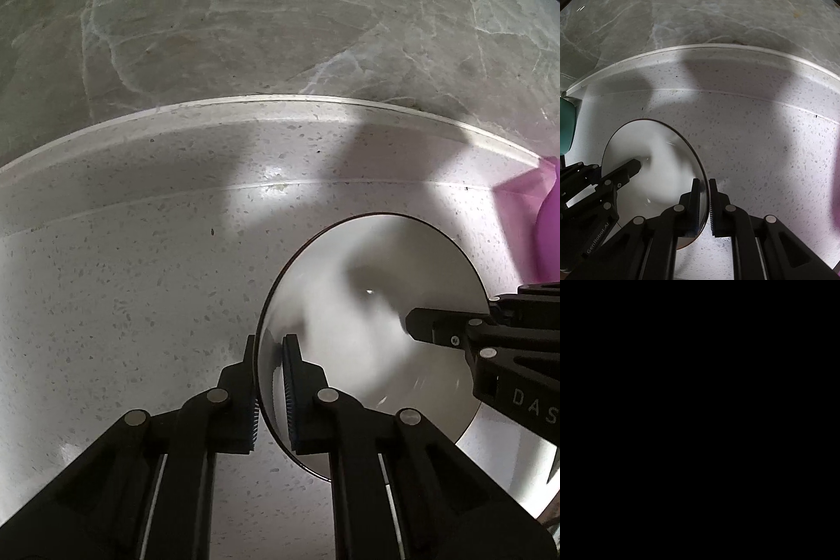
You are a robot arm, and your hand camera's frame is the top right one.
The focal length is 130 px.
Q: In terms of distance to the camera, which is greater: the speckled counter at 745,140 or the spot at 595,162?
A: The spot at 595,162
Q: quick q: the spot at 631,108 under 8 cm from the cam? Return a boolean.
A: False
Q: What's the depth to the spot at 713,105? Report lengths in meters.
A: 0.141 m
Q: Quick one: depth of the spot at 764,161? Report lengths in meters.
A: 0.121 m
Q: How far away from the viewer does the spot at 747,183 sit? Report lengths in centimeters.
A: 12.3 cm
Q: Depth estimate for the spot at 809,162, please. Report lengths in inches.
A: 4.1 in
